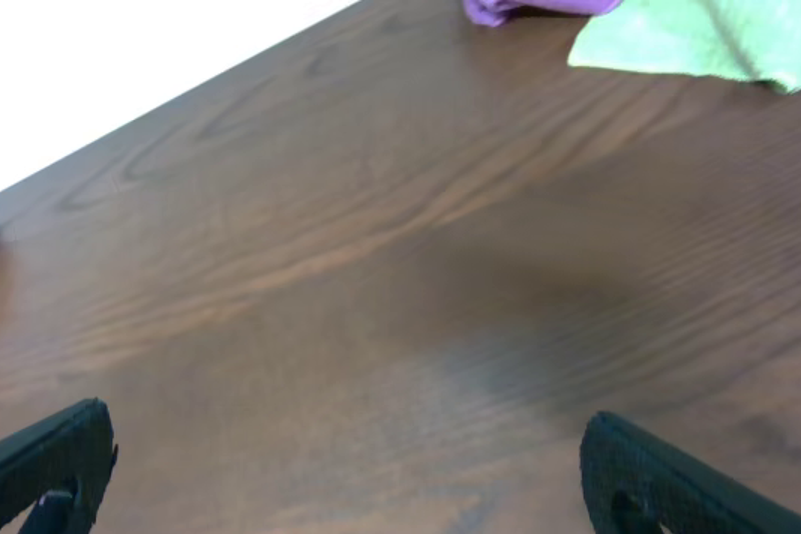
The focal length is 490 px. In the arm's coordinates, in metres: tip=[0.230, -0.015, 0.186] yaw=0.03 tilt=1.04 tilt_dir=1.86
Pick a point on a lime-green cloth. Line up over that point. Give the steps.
Lime-green cloth: pixel (741, 39)
Spot straight below the gripper: (498, 524)
Offset right in the picture ≈ 0.201 m
Offset up in the picture ≈ 0.275 m
Picture right, in the arm's axes = (cos(yaw), sin(yaw)) = (cos(0.03), sin(0.03)) = (1.000, 0.030)
Picture up, in the arm's axes = (-sin(yaw), cos(yaw)) = (-0.030, 1.000)
Move = offset right × picture right + offset up × picture up = 0.201 × (1.000, 0.030) + 0.275 × (-0.030, 1.000) = (0.193, 0.281) m
New position = tip + move = (0.230, -0.015) + (0.193, 0.281) = (0.423, 0.266) m
Length of the move = √(0.193² + 0.281²) = 0.341 m
Lined up before the move (within 0.02 m)? 0.341 ≥ 0.02, so no
